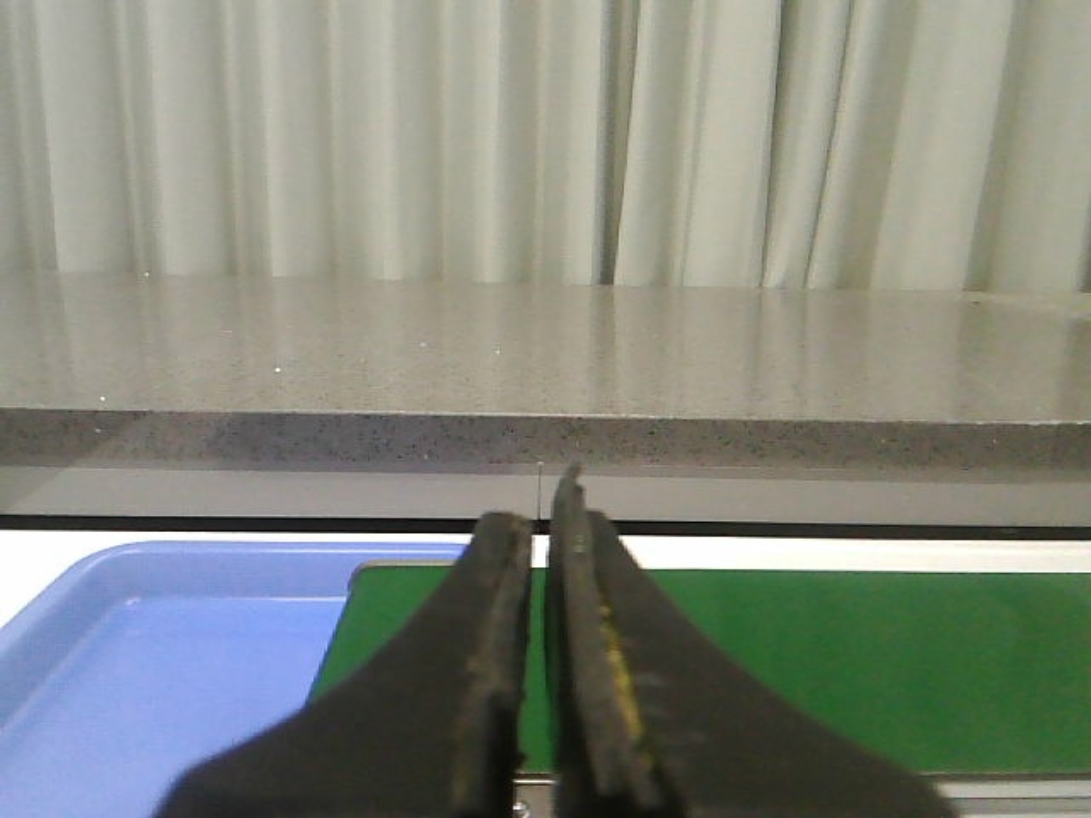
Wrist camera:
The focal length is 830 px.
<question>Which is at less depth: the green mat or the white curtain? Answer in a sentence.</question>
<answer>Pretty sure it's the green mat.</answer>
